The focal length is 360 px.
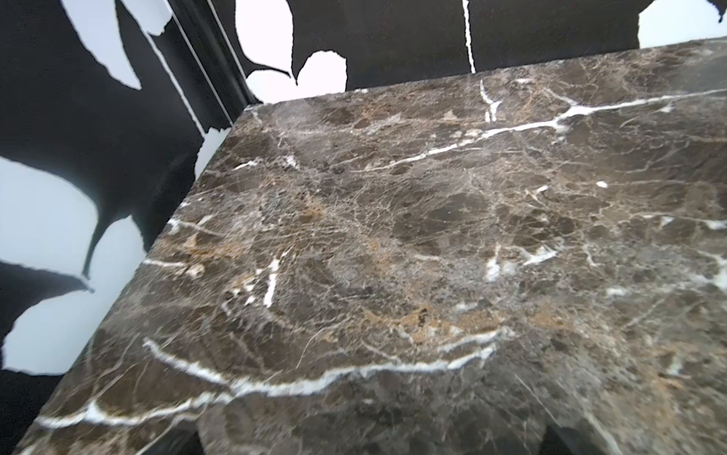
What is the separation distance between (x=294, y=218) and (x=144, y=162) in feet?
0.570

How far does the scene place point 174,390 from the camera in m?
0.210

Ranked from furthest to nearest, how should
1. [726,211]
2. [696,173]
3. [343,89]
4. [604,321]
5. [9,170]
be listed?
[343,89] → [9,170] → [696,173] → [726,211] → [604,321]

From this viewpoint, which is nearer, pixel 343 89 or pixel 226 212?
pixel 226 212

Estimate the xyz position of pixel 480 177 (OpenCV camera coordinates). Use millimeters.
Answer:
(88, -35, 270)

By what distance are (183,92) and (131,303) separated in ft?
0.782

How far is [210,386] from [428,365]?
125mm

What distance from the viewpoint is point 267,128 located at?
403 millimetres

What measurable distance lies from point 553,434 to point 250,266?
221 millimetres

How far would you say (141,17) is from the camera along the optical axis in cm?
36.1

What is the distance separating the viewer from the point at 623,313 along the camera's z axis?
0.581 feet

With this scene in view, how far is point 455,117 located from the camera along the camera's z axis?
1.097ft

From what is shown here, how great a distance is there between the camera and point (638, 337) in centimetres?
16.8

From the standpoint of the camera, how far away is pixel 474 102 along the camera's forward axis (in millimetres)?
343

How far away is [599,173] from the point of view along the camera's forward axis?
0.244 m

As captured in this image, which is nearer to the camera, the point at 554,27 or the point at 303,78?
the point at 554,27

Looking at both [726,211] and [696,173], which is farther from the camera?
[696,173]

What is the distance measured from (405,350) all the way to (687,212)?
0.183 metres

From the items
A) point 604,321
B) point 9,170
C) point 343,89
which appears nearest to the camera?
point 604,321

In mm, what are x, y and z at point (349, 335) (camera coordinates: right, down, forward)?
(-8, 59, 207)

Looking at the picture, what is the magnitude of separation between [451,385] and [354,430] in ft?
0.169

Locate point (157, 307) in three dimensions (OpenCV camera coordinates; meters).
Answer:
(-0.148, 0.054, 0.260)

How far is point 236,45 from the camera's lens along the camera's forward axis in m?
0.444
